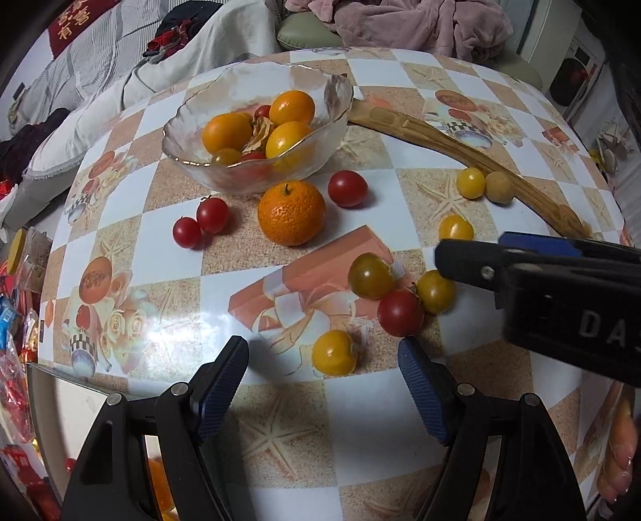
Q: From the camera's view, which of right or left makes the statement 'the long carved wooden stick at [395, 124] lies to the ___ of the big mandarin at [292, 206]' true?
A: right
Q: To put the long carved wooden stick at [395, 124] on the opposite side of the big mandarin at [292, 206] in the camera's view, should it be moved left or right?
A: left
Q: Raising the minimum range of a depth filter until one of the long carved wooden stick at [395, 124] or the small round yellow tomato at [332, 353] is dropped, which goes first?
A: the small round yellow tomato
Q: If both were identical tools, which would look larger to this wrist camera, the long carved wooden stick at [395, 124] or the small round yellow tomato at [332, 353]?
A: the small round yellow tomato
